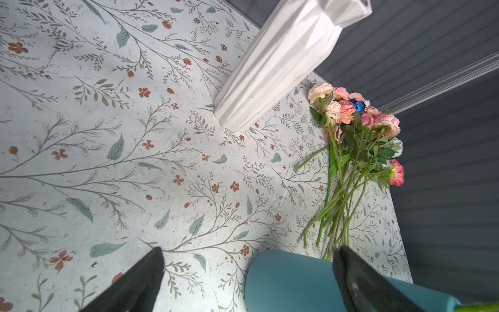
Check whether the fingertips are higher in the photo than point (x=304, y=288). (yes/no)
yes
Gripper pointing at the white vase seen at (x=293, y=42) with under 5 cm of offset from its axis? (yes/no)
no
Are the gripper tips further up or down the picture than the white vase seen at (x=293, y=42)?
down
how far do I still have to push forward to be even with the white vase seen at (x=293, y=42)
15.4 cm
